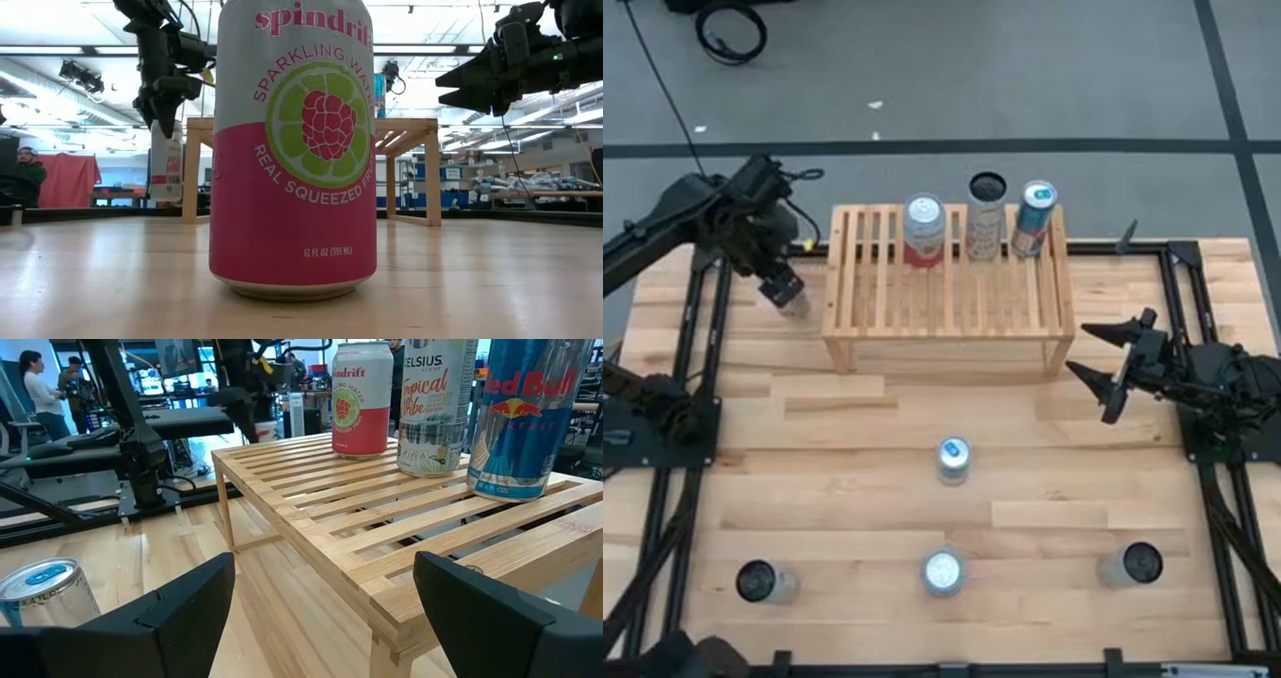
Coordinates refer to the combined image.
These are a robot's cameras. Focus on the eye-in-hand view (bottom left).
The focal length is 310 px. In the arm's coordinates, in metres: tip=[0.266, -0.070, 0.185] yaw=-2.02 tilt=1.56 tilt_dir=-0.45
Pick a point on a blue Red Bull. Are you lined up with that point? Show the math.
Blue Red Bull: at (524, 415)
Spot straight below the gripper: (330, 633)
Error right in the picture ≈ 0.138 m
Error up in the picture ≈ 0.110 m
Picture right, in the arm's axes = (cos(yaw), sin(yaw)) = (cos(-2.02), sin(-2.02)) = (-0.434, -0.901)
Picture up, in the arm's axes = (-sin(yaw), cos(yaw)) = (0.901, -0.434)
Move = error right * picture right + error up * picture up = 0.138 * (-0.434, -0.901) + 0.110 * (0.901, -0.434) = (0.039, -0.172) m
Goal = tip + move = (0.266, -0.070) + (0.039, -0.172) = (0.305, -0.242) m
Length of the move = sqrt(0.039^2 + (-0.172)^2) = 0.176 m
Lined up (within 0.02 m)? 0.176 >= 0.02, so no
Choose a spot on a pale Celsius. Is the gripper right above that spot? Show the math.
Pale Celsius: at (434, 404)
Spot straight below the gripper: (330, 633)
Error right in the picture ≈ 0.103 m
Error up in the picture ≈ 0.172 m
Picture right, in the arm's axes = (cos(yaw), sin(yaw)) = (cos(-2.02), sin(-2.02)) = (-0.434, -0.901)
Picture up, in the arm's axes = (-sin(yaw), cos(yaw)) = (0.901, -0.434)
Move = error right * picture right + error up * picture up = 0.103 * (-0.434, -0.901) + 0.172 * (0.901, -0.434) = (0.110, -0.167) m
Goal = tip + move = (0.266, -0.070) + (0.110, -0.167) = (0.376, -0.237) m
Length of the move = sqrt(0.110^2 + (-0.167)^2) = 0.200 m
Lined up (within 0.02 m)? 0.200 >= 0.02, so no
